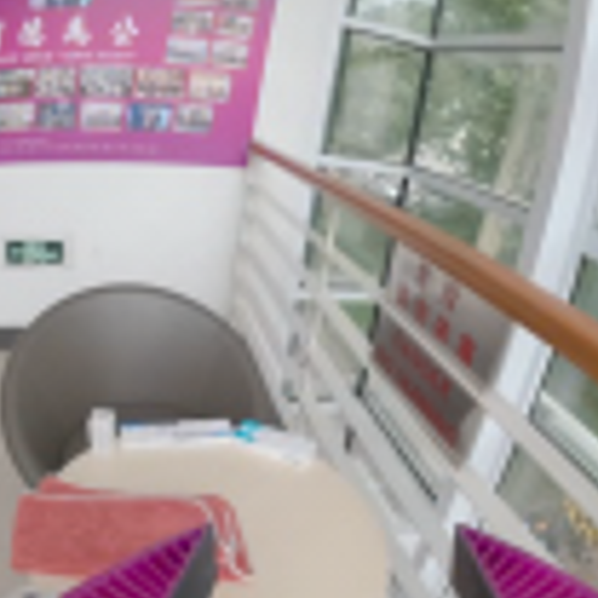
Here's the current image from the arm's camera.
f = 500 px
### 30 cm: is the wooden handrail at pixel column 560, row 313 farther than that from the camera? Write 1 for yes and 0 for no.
1

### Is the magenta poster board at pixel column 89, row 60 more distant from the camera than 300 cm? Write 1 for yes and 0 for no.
0

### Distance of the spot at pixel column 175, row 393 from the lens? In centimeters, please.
It's roughly 155 cm from the lens.

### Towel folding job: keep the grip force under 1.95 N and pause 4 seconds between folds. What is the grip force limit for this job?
1.95 N

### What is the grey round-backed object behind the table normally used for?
Sitting on

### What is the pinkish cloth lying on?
The round table

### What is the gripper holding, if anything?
Nothing

